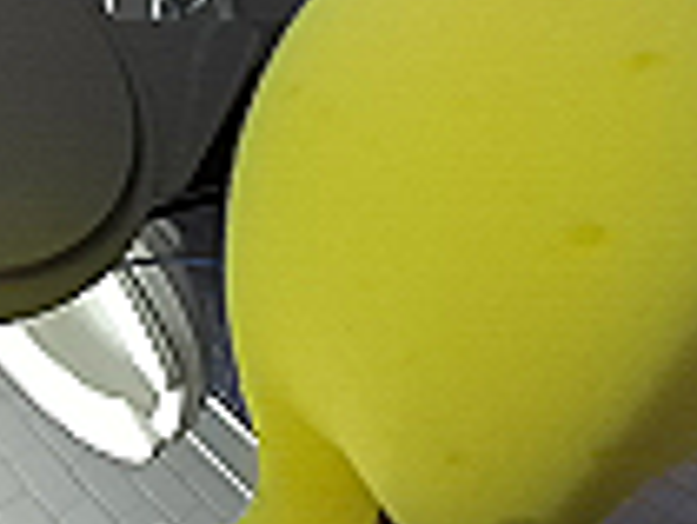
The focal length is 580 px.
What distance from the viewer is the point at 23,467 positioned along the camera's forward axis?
1.165 m

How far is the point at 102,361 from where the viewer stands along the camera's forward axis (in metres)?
0.849

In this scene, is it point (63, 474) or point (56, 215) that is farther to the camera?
point (63, 474)

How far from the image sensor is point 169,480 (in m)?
1.204

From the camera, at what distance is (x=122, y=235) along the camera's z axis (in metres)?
0.191

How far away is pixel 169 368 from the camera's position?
0.721m

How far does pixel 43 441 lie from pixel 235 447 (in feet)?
1.352

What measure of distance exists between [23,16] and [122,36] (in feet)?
0.122

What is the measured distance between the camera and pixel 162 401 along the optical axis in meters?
0.761

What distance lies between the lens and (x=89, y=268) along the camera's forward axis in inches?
7.13

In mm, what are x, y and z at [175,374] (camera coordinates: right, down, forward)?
(-218, 143, 727)

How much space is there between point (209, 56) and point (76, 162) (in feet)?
0.313

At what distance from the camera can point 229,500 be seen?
1.201 m

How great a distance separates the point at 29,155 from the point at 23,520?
1192 millimetres

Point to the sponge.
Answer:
(541, 228)

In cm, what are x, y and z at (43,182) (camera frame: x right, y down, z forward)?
(-9.3, -2.4, 17.4)

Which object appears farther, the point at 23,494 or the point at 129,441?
the point at 23,494
